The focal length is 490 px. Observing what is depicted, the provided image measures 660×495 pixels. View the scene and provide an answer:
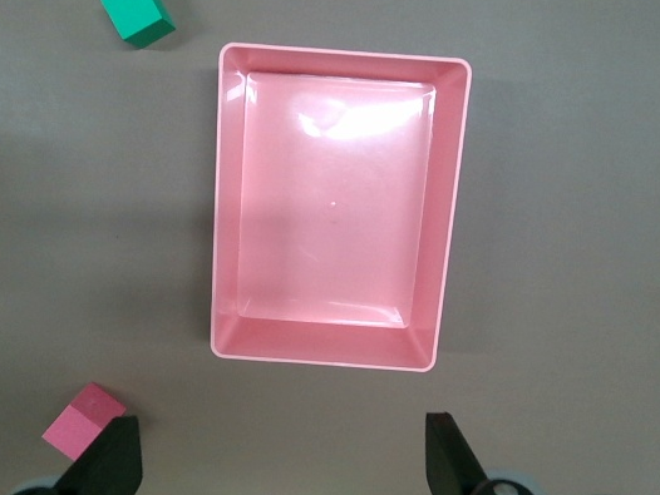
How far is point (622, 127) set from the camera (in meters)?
0.566

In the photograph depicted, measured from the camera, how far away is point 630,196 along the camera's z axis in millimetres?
583

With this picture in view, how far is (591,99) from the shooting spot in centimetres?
55.9

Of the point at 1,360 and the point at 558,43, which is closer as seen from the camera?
the point at 558,43

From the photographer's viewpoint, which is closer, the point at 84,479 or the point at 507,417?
the point at 84,479

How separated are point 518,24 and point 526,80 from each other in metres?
0.062

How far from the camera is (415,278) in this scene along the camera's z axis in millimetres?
600

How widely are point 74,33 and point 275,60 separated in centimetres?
24.4

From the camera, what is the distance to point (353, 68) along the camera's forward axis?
0.514 metres

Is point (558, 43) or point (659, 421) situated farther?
point (659, 421)

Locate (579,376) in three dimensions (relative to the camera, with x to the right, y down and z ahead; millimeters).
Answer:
(320, 166, 631)

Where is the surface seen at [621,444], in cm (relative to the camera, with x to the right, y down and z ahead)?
(38.7, 26.1, 65.2)

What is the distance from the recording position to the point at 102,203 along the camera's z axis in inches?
22.86

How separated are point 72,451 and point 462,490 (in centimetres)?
61.5

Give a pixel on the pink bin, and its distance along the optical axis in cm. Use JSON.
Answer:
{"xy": [226, 204], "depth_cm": 53.4}

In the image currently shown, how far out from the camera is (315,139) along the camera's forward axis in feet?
1.857

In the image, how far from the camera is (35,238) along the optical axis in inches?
23.19

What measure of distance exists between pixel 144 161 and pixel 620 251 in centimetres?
58.4
